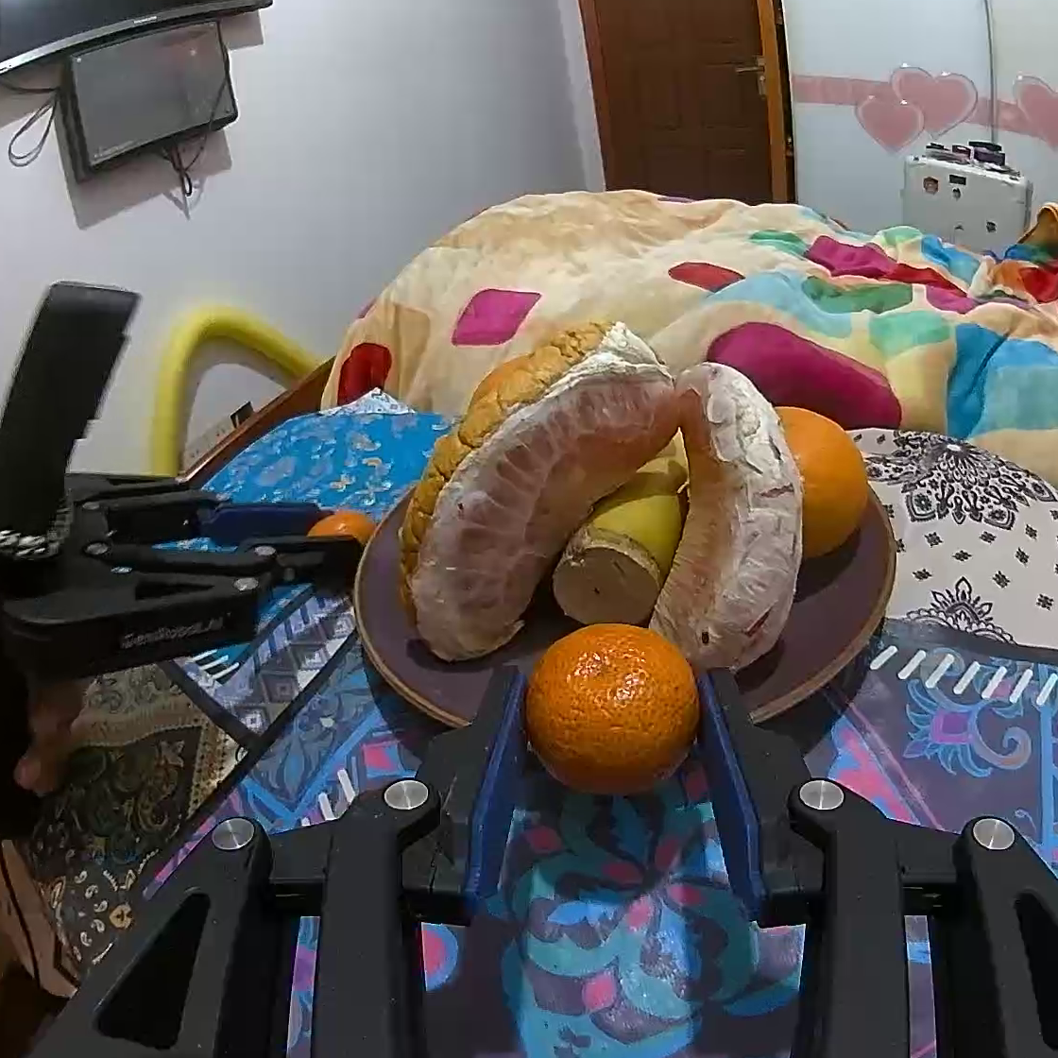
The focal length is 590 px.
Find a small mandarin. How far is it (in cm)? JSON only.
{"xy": [610, 708], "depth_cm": 10.8}
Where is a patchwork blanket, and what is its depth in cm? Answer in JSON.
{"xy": [993, 333], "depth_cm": 42.2}
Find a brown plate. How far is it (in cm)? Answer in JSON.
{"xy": [841, 588], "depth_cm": 17.8}
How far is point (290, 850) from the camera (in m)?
0.065
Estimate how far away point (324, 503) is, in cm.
28.8
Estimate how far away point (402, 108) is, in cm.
134.1
